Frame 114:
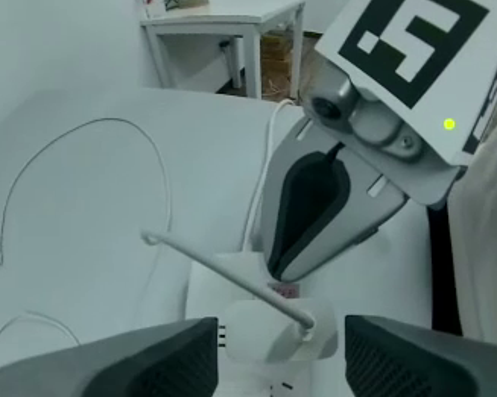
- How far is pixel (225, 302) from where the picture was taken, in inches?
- About 6.6 inches from the camera.
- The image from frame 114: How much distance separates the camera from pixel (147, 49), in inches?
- I'd estimate 40.0 inches.
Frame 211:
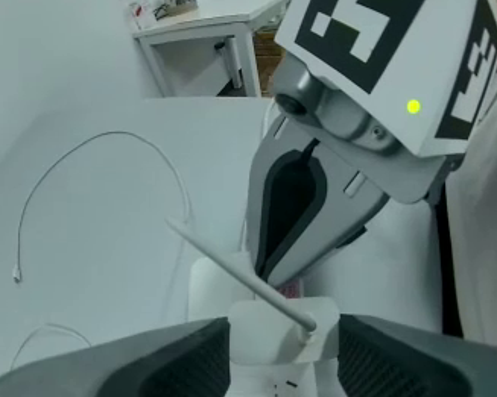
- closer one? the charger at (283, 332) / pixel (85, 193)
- I'd say the charger at (283, 332).
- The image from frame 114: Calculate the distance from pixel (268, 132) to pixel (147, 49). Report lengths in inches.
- Around 43.1 inches, point to point.
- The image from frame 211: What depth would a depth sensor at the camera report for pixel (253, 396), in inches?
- Around 4.9 inches.
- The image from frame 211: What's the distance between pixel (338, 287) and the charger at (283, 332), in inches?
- They're about 5.1 inches apart.
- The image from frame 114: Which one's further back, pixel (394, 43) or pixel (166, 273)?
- The more distant is pixel (166, 273).
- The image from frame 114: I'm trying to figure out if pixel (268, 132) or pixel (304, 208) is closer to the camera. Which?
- pixel (304, 208)
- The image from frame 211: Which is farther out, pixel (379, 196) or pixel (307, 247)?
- I'd go with pixel (307, 247).
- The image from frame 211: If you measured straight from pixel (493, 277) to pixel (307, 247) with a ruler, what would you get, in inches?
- roughly 6.0 inches
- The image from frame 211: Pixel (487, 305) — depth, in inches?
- I'd estimate 4.2 inches.
